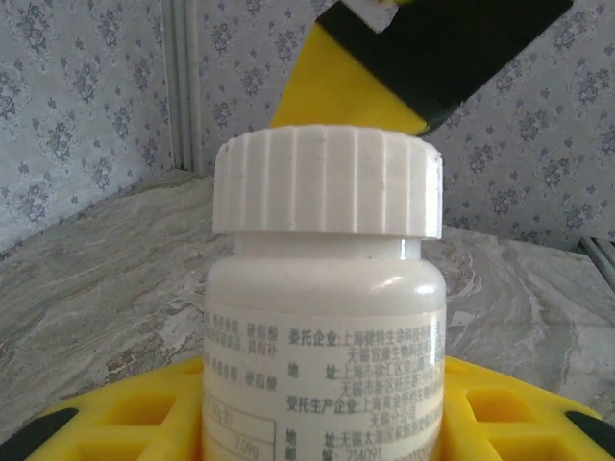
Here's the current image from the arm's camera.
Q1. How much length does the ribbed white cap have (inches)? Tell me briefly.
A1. Best guess, 1.5 in.

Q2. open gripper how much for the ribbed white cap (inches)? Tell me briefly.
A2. Just about 0.6 in.

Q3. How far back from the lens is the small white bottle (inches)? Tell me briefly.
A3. The depth is 1.9 in.

